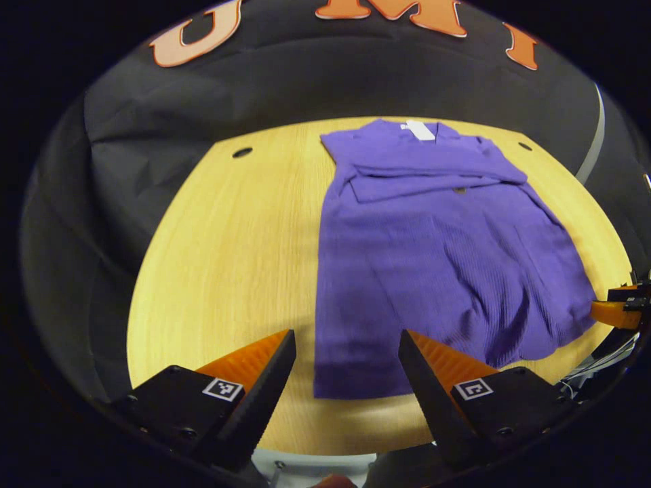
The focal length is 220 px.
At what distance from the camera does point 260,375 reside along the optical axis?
0.08m

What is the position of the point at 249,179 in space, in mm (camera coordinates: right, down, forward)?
(-147, -141, 384)

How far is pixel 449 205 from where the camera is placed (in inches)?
10.54

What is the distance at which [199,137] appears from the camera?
52.0 cm

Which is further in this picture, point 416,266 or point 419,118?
point 419,118

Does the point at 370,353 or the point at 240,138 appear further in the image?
the point at 240,138

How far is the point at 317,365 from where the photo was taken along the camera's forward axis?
170mm

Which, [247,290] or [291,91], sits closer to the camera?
[247,290]

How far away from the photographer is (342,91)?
0.43 metres

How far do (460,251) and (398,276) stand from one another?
87 millimetres

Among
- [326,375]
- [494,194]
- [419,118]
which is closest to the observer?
[326,375]

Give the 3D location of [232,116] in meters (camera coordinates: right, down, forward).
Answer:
(-0.275, -0.413, 0.476)

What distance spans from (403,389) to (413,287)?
4.65 inches

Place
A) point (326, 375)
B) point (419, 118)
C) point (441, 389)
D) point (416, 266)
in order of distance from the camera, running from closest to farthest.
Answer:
point (441, 389), point (326, 375), point (416, 266), point (419, 118)

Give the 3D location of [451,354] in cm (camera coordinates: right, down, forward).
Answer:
(7.1, 7.2, 9.3)

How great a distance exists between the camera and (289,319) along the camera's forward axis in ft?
0.67

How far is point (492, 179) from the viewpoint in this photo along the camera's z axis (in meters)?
0.30

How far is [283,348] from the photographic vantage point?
11.8 cm

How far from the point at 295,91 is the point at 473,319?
25.25 inches

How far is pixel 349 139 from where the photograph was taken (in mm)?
431

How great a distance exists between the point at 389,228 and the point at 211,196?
12.98 inches

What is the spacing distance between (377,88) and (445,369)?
2.106 ft

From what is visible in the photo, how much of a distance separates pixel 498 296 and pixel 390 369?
0.14 metres
